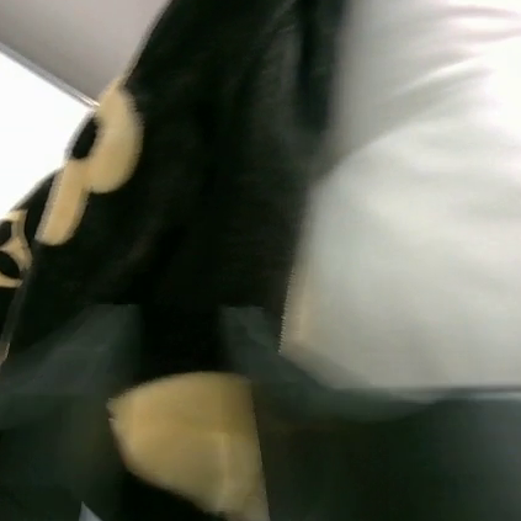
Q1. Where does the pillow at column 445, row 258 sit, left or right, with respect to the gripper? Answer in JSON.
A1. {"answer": "right"}

